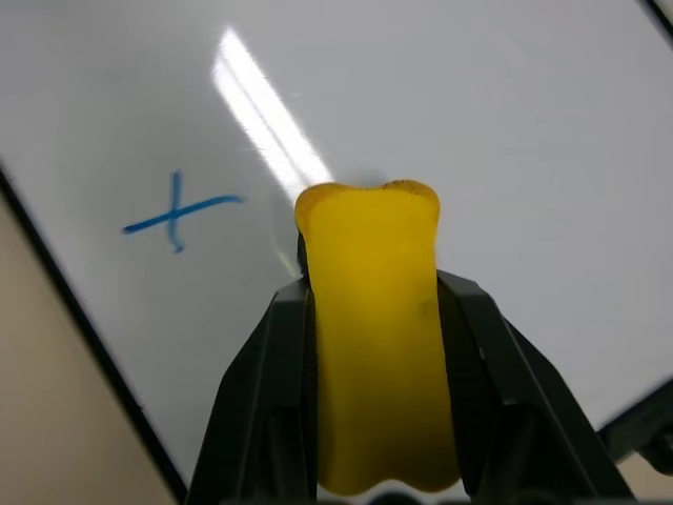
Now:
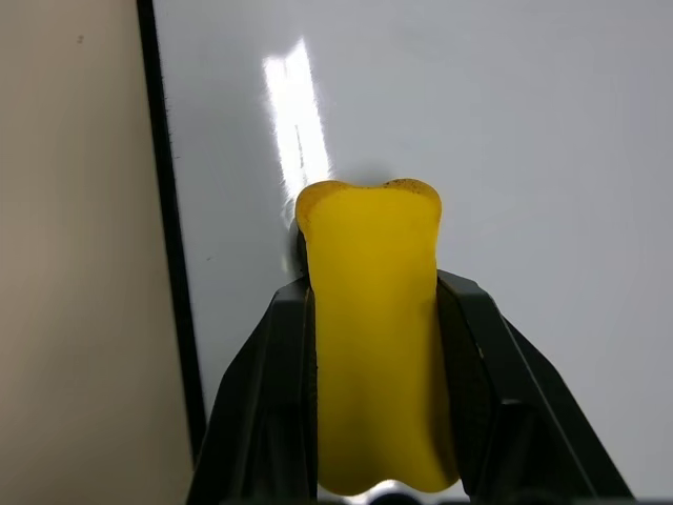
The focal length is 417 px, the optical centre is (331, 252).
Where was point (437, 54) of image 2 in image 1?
out of view
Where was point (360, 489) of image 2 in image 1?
on the gripper
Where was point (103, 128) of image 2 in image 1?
out of view
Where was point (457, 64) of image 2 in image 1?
out of view
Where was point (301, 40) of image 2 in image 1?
out of view
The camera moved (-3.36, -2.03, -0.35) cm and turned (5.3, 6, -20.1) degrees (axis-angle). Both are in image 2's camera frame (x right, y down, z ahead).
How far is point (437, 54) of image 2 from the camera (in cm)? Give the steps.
In image 1: out of view, so can't triangulate
Depth by eye ≈ 13.9 cm
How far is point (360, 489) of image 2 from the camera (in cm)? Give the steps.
In image 1: it moves with the camera, so can't triangulate
Depth by eye ≈ 7.9 cm
